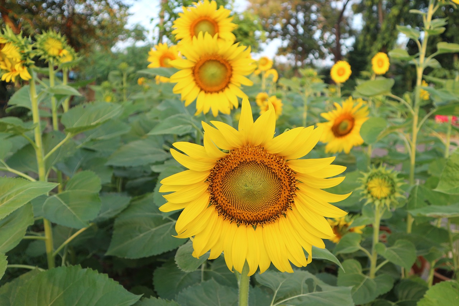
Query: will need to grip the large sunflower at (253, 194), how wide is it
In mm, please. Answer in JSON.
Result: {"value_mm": 241}
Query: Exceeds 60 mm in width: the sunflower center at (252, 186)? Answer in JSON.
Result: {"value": true}
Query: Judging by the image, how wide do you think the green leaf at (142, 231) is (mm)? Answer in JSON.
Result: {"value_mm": 121}
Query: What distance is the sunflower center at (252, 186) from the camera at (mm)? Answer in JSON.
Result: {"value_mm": 619}
